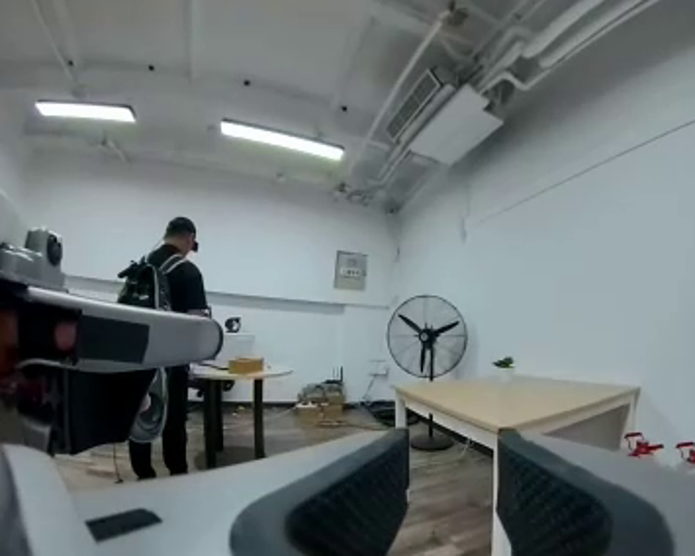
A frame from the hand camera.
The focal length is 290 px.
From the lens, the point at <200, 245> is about 3.9 meters away.
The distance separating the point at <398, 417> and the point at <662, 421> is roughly 1.4 meters.
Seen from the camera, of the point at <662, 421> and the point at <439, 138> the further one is the point at <439, 138>.
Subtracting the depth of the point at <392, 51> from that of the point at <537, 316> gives -0.5 meters.
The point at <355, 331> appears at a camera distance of 4.1 meters.
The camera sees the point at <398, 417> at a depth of 1.6 meters.
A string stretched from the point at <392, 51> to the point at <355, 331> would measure 3.3 meters.
